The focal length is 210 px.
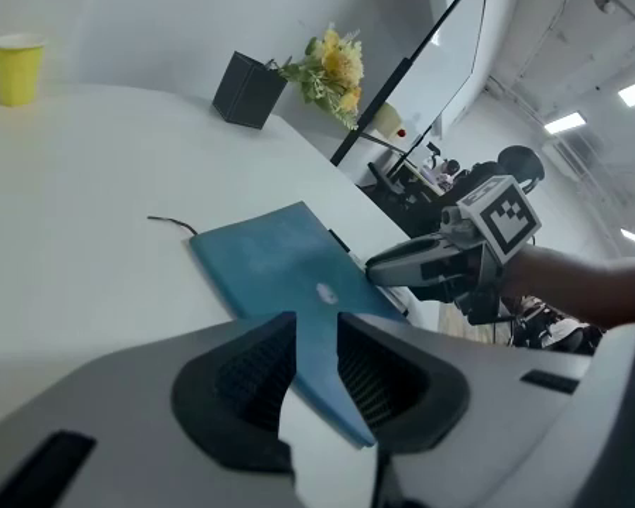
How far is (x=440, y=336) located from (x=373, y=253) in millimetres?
256

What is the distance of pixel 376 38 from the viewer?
0.658 metres

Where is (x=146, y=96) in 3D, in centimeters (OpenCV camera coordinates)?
(-29.1, -24.8, 23.1)

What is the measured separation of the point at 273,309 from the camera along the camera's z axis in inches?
6.67

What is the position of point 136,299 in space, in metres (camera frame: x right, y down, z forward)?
(-0.121, 0.036, 0.119)

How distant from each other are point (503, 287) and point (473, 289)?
0.117 feet

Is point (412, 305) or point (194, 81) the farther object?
point (194, 81)

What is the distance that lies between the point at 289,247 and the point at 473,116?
589.5cm

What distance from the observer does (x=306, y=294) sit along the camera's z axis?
0.198m

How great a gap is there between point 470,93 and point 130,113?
15.410ft

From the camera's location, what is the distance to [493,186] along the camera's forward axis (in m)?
0.178

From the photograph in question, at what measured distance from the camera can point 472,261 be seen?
19.2 cm

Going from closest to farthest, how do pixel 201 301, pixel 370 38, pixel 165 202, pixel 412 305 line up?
pixel 201 301 → pixel 165 202 → pixel 412 305 → pixel 370 38

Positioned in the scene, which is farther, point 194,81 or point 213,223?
point 194,81

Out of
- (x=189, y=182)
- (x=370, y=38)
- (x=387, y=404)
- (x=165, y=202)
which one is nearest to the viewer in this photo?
(x=387, y=404)

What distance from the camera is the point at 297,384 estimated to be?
15.0cm

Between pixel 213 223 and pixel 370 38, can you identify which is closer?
pixel 213 223

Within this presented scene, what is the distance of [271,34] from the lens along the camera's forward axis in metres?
0.418

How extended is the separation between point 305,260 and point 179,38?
0.599 metres

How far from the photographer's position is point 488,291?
19.5cm

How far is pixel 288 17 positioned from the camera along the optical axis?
0.392 meters

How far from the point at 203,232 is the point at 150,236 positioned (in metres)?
0.047

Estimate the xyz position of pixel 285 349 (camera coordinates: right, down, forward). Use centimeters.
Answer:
(-1.6, 4.9, 10.7)
